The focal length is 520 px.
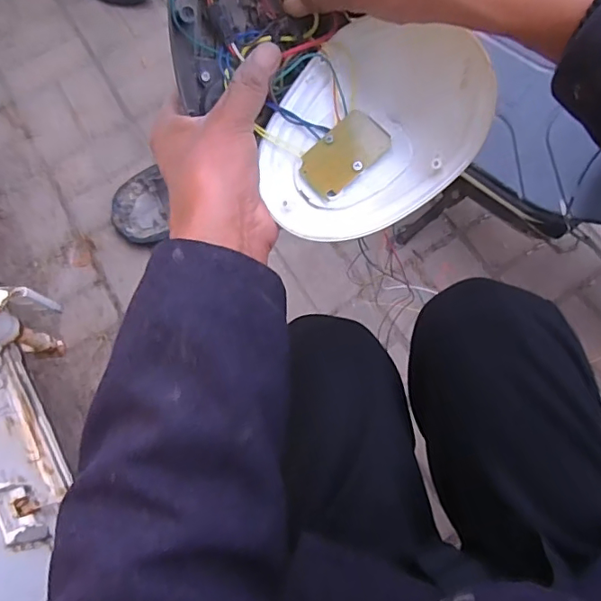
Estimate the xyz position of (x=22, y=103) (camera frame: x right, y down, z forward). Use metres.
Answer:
(-0.620, -0.443, 1.172)

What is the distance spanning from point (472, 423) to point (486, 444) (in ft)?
0.06

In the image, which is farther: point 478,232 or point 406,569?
point 478,232

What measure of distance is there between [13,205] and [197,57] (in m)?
0.94

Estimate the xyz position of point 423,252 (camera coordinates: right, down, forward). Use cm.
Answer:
(22.6, -8.9, 94.1)

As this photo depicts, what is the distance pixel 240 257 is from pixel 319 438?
18.9 cm

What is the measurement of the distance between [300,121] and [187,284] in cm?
13.0

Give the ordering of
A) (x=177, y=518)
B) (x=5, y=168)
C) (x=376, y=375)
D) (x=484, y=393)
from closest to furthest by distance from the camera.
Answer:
(x=177, y=518), (x=484, y=393), (x=376, y=375), (x=5, y=168)

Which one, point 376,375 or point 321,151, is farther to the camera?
point 376,375

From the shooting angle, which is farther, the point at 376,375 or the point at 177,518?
the point at 376,375

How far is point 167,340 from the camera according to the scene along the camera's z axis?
259 mm

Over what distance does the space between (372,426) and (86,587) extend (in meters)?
0.24

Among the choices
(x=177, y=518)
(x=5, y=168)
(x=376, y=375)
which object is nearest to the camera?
(x=177, y=518)

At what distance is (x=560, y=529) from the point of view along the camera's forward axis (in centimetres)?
36.5

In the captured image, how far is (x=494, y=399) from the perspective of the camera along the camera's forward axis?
0.40m

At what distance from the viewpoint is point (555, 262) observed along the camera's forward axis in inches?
35.31

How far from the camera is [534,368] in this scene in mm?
397

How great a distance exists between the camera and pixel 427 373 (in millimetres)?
447

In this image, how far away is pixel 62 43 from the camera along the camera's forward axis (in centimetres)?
120.4

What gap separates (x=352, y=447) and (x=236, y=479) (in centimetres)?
16.8

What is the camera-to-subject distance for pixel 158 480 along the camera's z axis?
0.803ft

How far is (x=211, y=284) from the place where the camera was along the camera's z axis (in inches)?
10.34

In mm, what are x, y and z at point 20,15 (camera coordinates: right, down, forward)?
(-677, -690, 1256)
